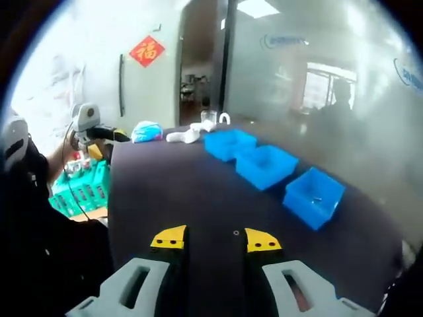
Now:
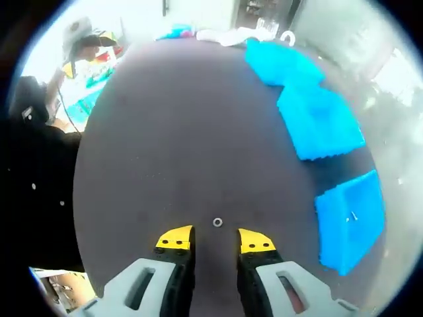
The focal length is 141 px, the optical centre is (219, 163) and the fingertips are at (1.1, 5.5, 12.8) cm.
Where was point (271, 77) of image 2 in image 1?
[226, 156]
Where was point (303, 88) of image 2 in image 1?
[247, 153]
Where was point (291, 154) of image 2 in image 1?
[255, 191]
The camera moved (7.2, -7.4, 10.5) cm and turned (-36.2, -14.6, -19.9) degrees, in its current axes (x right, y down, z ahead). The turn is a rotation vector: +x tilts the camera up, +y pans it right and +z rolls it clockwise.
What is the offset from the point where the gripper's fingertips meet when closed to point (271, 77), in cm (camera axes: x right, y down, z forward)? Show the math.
Match in image 1: (226, 156)
Lens distortion: too large to triangulate
Estimated depth ~ 21.0 cm
Right of the camera ~ 9.6 cm
Down from the camera ~ -15.7 cm
From the fingertips = (right, down, depth) - fingertips = (9.6, -15.7, 21.0) - (1.1, 5.5, 12.8) = (8.5, -21.2, 8.2) cm
If I closed now, would that point be between the fingertips? no
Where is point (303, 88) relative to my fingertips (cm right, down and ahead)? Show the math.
Match in image 1: (247, 153)
Lens distortion: too large to triangulate
Estimated depth ~ 17.3 cm
Right of the camera ~ 13.7 cm
Down from the camera ~ -12.2 cm
From the fingertips = (right, down, depth) - fingertips = (13.7, -12.2, 17.3) - (1.1, 5.5, 12.8) = (12.6, -17.7, 4.5) cm
If I closed now, would that point be between the fingertips? no
